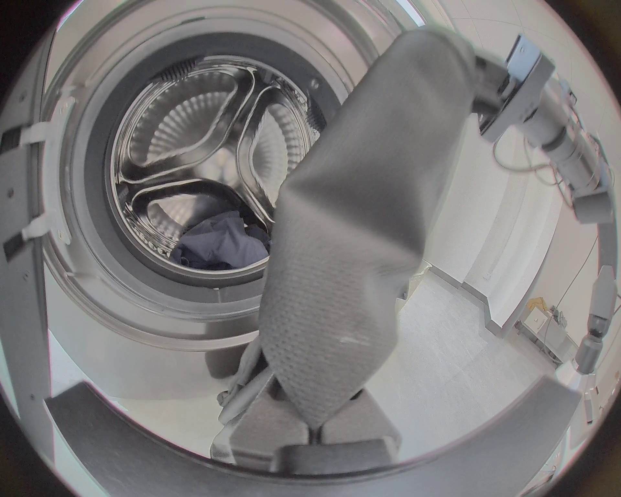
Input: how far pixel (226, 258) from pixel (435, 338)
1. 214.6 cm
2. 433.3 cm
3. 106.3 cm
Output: 3
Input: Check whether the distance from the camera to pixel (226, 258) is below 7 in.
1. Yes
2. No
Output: 2
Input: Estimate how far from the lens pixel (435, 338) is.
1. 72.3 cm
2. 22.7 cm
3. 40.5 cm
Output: 1
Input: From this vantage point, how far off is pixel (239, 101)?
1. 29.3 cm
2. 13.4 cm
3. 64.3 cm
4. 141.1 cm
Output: 1
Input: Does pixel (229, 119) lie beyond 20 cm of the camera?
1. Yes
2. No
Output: 1
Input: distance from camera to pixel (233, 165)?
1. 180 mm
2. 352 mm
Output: 2
